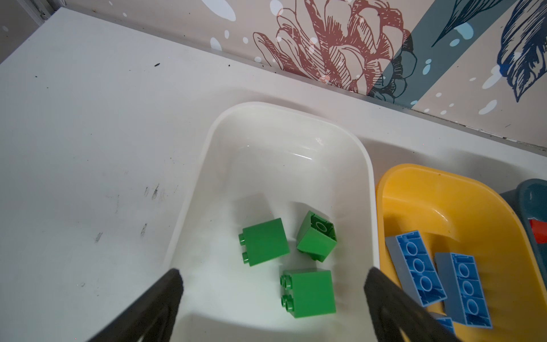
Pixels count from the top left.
Which is positioned closer to the gripper's fingertips, the green brick at (263, 238) or the yellow container at (464, 220)?
Answer:
green brick
Looking at the image, are the gripper's fingertips to the left or to the right of the white container at (283, 164)?
Answer:
left
i'm wondering: would 20 cm forward take the fingertips past the white container at (283, 164)? (yes/no)
Answer:
Yes.
On which side of the blue brick at (416, 273) do the gripper's jaws appear in the photo, left or right?
Answer:
left
